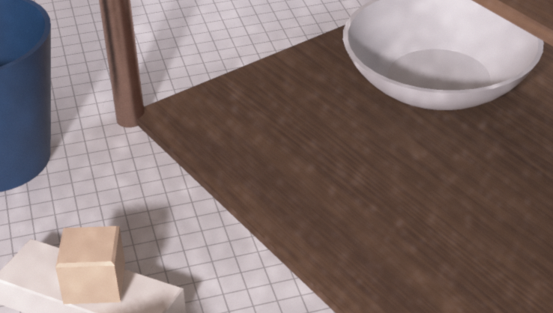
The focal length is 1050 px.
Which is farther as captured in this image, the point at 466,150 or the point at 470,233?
the point at 466,150

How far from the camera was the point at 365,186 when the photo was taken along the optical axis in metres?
0.576

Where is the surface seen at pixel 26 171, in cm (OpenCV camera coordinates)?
(-13.9, 0.8, 58.8)

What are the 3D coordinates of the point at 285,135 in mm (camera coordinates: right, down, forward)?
(5, -12, 614)

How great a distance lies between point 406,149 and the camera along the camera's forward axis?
60.1cm

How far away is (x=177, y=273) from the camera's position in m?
0.534

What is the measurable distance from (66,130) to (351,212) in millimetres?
186

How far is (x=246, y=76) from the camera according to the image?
66.3 cm

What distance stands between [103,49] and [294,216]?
216 mm

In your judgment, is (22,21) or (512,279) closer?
(512,279)

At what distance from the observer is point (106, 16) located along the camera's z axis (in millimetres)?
587

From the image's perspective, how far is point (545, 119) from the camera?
2.036ft

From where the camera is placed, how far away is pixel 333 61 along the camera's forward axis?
0.675m

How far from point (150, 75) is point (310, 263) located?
206mm

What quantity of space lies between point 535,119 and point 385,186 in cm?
11.0

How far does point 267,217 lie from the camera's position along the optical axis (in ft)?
1.831

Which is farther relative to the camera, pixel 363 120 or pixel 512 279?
pixel 363 120
